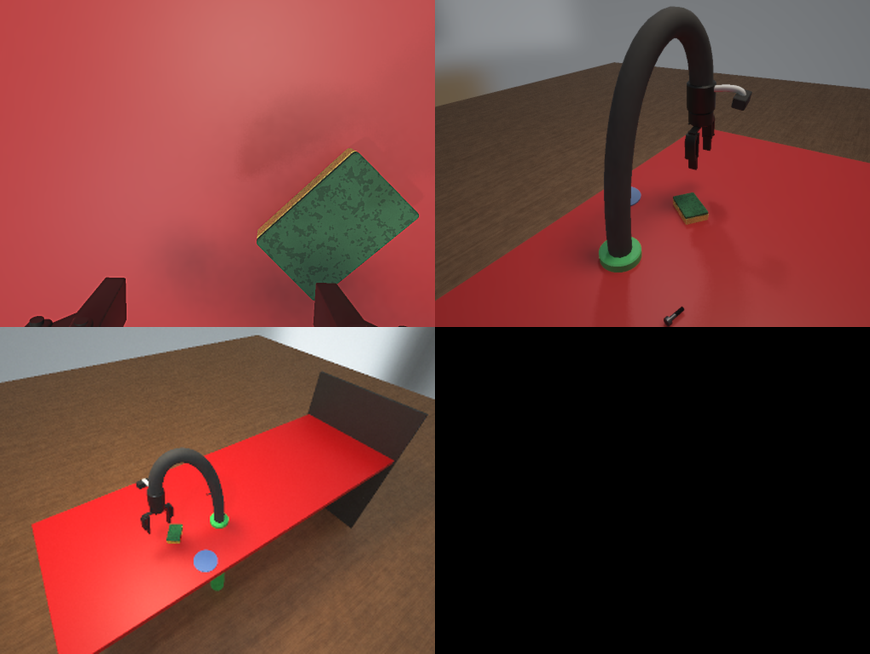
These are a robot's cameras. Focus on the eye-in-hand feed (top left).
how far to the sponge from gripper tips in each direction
right by 0.076m, up by 0.007m, forward by 0.089m

